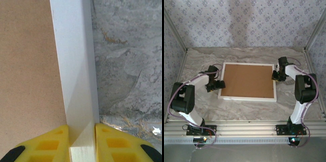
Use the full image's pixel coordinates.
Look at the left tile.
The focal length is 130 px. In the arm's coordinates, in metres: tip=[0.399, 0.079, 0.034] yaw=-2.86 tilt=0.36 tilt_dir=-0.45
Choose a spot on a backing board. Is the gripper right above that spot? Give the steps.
Backing board: at (13, 67)
Going straight down, the gripper lands at: (82, 130)
Error right in the image: about -0.067 m
Error up in the image: about 0.043 m
Image right, in the arm's axes = (cos(yaw), sin(yaw)) = (cos(-2.86), sin(-2.86)) = (-0.961, -0.278)
Image up, in the arm's axes = (-sin(yaw), cos(yaw)) = (0.278, -0.961)
Move = error right * image right + error up * image up = -0.067 * (-0.961, -0.278) + 0.043 * (0.278, -0.961) = (0.076, -0.023) m
Target = tip + move = (0.399, 0.079) + (0.076, -0.023) = (0.475, 0.056) m
Distance to move = sqrt(0.076^2 + (-0.023)^2) = 0.079 m
Lined up (within 0.02 m)? 0.079 >= 0.02, so no
